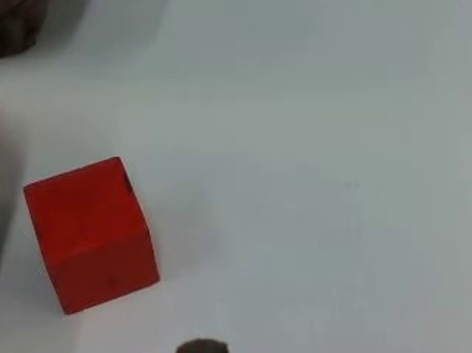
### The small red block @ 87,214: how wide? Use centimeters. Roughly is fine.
5 cm.

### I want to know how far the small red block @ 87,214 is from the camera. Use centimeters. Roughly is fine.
42 cm.

